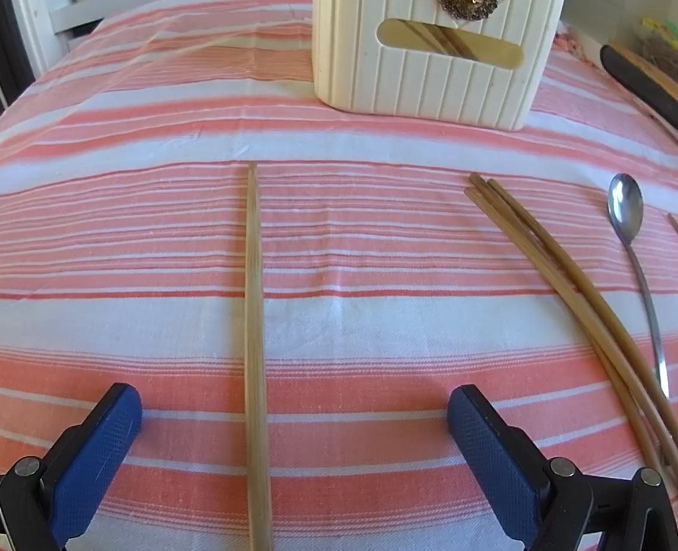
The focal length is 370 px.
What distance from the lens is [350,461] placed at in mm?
97

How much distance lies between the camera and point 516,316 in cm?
13.4

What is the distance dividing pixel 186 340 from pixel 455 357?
0.092 metres

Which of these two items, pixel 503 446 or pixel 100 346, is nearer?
pixel 503 446

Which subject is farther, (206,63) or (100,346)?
(206,63)

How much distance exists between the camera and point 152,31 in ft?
1.131

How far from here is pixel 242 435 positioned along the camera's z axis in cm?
9.8

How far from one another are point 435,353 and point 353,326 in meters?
0.030

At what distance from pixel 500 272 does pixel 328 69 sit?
0.153 metres

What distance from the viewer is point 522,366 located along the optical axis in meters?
0.121

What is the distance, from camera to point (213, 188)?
16.2 cm

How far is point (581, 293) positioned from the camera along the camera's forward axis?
144mm

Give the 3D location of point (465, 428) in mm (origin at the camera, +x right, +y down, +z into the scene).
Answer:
(38, 43, 95)

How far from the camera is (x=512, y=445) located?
2.96 inches

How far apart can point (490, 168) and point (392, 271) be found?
105 mm

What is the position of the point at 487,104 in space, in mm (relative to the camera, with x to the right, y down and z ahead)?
(101, -113, 211)

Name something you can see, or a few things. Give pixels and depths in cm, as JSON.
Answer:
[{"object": "white holder", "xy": [432, 41], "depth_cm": 17.8}, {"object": "striped table", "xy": [59, 261], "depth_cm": 12.8}]

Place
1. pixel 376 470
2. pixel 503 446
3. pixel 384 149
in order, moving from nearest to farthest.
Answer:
pixel 503 446, pixel 376 470, pixel 384 149
